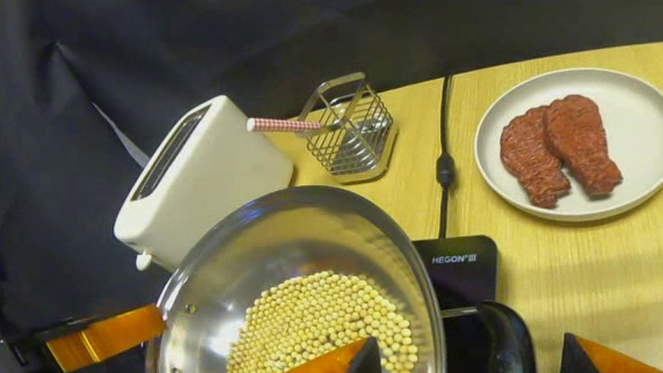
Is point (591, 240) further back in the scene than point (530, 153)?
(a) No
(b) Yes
(a)
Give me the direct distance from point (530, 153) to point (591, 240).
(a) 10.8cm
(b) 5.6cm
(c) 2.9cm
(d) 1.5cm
(a)
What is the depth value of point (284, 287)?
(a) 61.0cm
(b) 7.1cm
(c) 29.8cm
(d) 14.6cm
(c)
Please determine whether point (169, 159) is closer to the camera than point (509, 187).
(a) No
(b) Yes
(a)
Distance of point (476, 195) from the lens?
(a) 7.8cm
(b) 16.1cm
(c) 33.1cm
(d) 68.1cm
(c)
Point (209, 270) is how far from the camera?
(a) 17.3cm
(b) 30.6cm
(b)
